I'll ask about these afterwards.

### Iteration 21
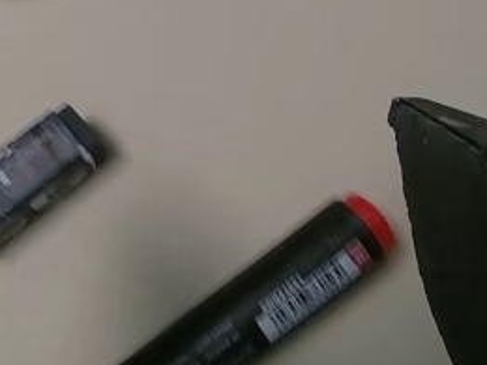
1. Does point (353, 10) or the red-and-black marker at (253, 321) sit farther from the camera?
point (353, 10)
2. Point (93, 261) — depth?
19.0 cm

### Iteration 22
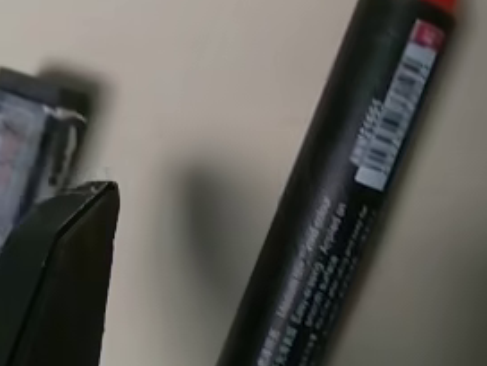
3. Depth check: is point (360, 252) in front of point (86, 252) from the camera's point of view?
no
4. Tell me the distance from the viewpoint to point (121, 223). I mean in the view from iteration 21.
19.3 cm
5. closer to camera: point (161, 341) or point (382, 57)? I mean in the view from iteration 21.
point (161, 341)
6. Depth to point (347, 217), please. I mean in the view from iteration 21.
18.2 cm
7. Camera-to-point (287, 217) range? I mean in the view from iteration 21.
19.4 cm
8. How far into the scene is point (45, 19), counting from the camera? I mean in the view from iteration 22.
14.9 cm
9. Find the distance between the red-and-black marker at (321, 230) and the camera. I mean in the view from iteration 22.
12.6 cm
